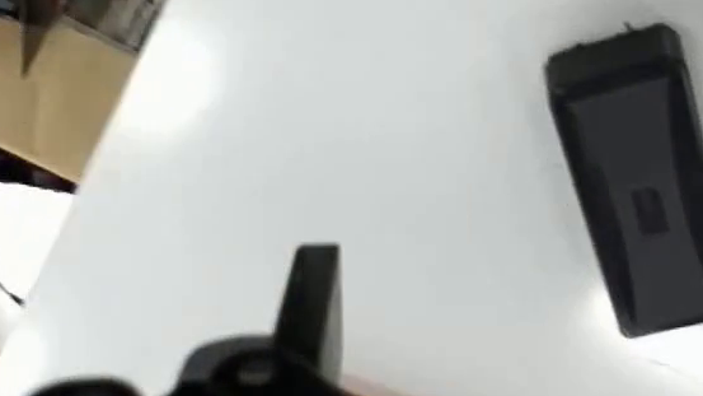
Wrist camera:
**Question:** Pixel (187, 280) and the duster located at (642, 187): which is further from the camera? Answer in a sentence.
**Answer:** In terms of distance to the camera, between pixel (187, 280) and the duster located at (642, 187) the larger belongs to pixel (187, 280).

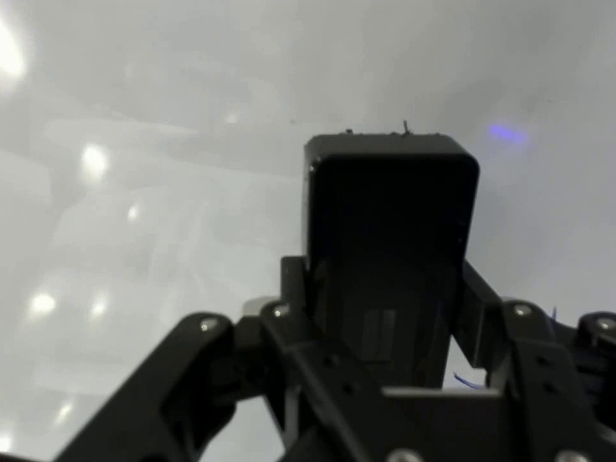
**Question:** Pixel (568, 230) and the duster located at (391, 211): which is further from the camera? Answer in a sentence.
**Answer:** In terms of distance to the camera, between pixel (568, 230) and the duster located at (391, 211) the larger belongs to pixel (568, 230).

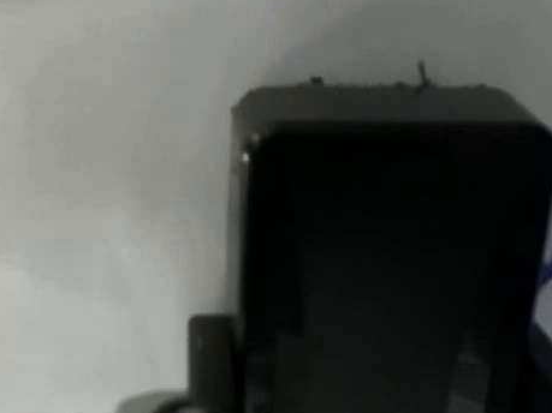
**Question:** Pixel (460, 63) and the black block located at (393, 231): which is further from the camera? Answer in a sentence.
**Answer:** In terms of distance to the camera, between pixel (460, 63) and the black block located at (393, 231) the larger belongs to pixel (460, 63).

